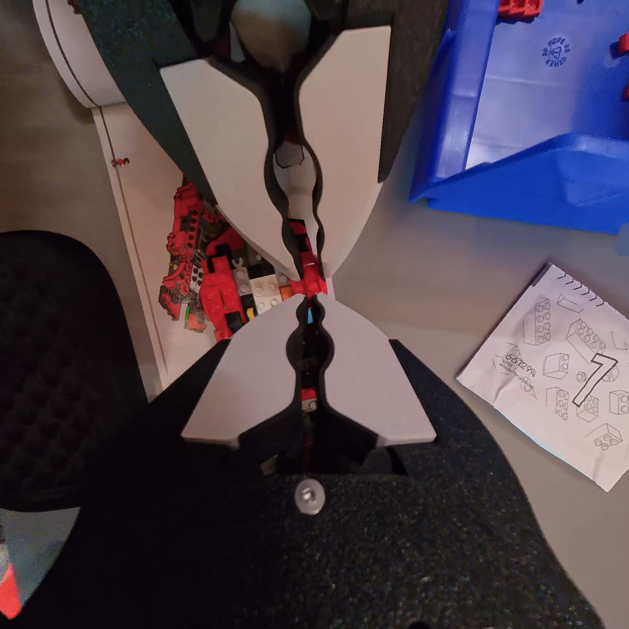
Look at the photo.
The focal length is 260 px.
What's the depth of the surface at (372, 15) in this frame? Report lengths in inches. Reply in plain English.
Along the camera's viewing axis, the surface at (372, 15) is 2.7 in out.
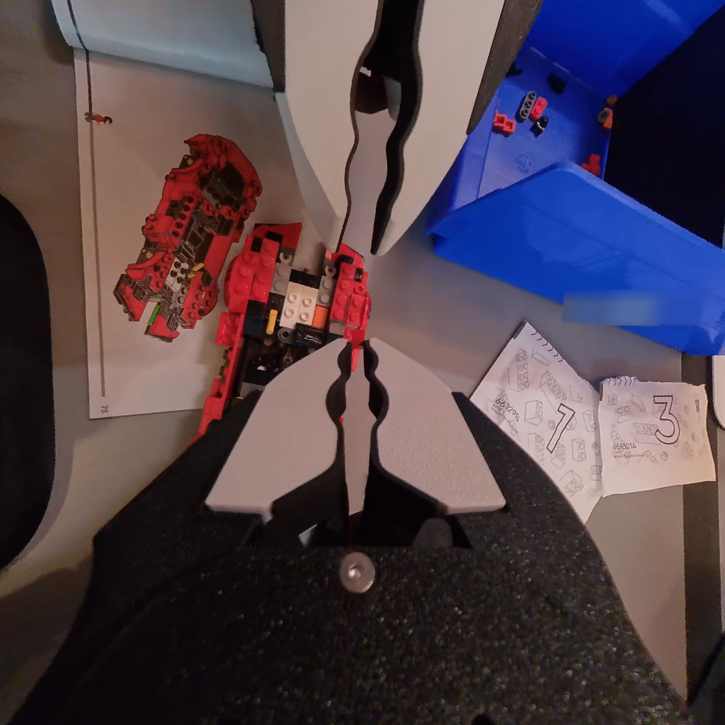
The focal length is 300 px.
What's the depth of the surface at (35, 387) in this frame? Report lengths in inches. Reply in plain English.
Along the camera's viewing axis, the surface at (35, 387) is 5.3 in out.
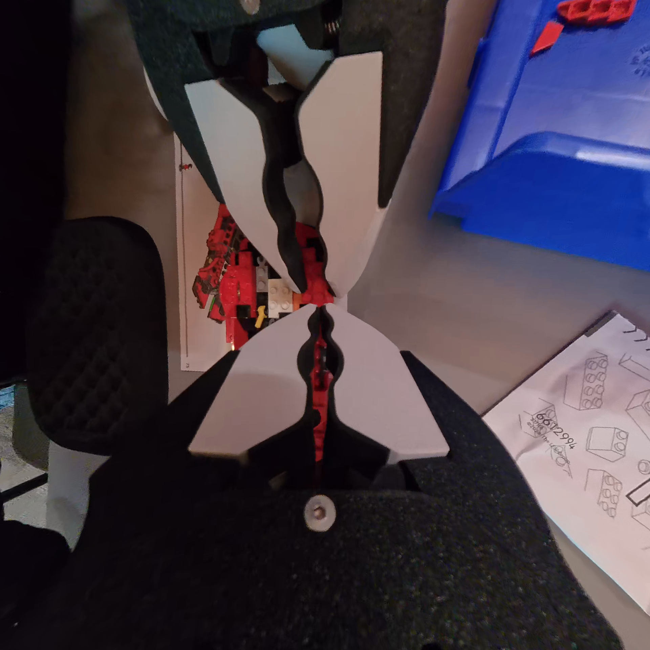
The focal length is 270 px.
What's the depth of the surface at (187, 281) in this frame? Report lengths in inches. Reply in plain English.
Along the camera's viewing axis, the surface at (187, 281) is 8.0 in out.
